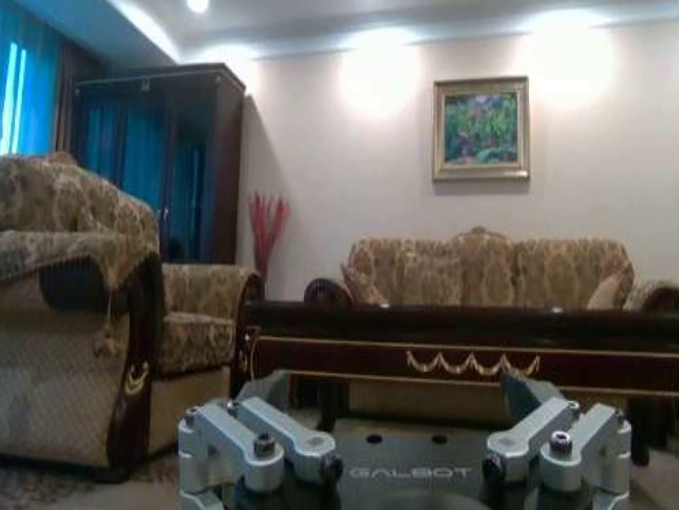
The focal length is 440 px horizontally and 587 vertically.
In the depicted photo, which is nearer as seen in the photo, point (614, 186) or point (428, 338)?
point (428, 338)

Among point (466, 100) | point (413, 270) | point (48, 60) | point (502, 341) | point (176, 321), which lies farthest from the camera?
point (48, 60)

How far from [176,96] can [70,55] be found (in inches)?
48.10

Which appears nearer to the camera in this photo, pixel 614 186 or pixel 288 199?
pixel 614 186

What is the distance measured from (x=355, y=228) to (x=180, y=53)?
7.405ft

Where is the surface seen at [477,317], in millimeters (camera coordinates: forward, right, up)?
(1499, 478, -160)

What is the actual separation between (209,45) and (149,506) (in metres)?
3.70

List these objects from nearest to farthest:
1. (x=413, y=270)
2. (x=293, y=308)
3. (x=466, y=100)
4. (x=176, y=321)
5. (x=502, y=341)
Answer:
(x=502, y=341) → (x=293, y=308) → (x=176, y=321) → (x=413, y=270) → (x=466, y=100)

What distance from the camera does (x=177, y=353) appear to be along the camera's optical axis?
1.89m

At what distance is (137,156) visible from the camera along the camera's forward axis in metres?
4.06

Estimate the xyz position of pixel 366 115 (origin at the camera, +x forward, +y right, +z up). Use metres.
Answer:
(3.880, 0.237, 0.930)

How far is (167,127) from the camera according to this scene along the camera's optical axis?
3983mm

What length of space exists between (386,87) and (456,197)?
96.0 centimetres

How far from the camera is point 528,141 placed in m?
3.45

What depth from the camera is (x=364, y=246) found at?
3.46 m

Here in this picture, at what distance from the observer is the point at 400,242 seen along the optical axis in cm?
341.4

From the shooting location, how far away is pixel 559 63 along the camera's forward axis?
3438mm

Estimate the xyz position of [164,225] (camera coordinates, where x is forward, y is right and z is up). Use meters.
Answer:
(3.876, -1.486, 0.191)

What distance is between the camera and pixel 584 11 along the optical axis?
341.3 cm

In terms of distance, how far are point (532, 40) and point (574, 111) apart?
1.877ft

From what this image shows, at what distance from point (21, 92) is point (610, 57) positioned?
494.8 centimetres

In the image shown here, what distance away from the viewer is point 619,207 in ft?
10.54

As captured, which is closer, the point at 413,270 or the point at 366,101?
the point at 413,270
